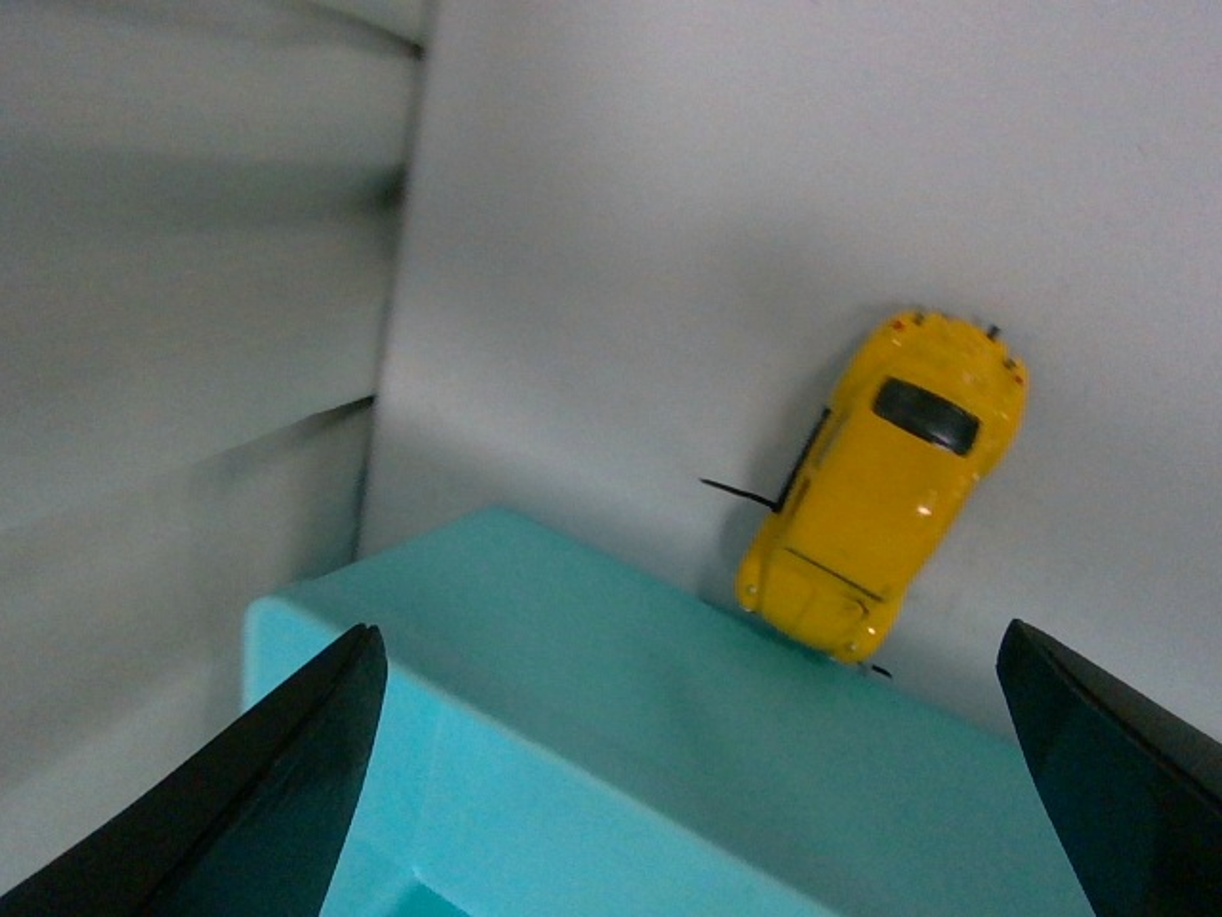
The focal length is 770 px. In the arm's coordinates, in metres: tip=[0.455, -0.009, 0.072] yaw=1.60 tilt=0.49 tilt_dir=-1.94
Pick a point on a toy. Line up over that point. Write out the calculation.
Toy: at (879, 488)
Where the gripper would land: (831, 431)
Error right in the image ≈ 0.014 m
Error up in the image ≈ -0.011 m
Image right, in the arm's axes = (cos(yaw), sin(yaw)) = (cos(1.60), sin(1.60)) = (-0.029, 1.000)
Image up, in the arm's axes = (-sin(yaw), cos(yaw)) = (-1.000, -0.029)
Move = error right × image right + error up × image up = 0.014 × (-0.029, 1.000) + (-0.011) × (-1.000, -0.029) = (0.011, 0.014) m
Goal = tip + move = (0.455, -0.009) + (0.011, 0.014) = (0.466, 0.005) m
Distance to move = √(0.011² + 0.014²) = 0.018 m
Lined up already (within 0.02 m)? 0.018 < 0.02, so yes
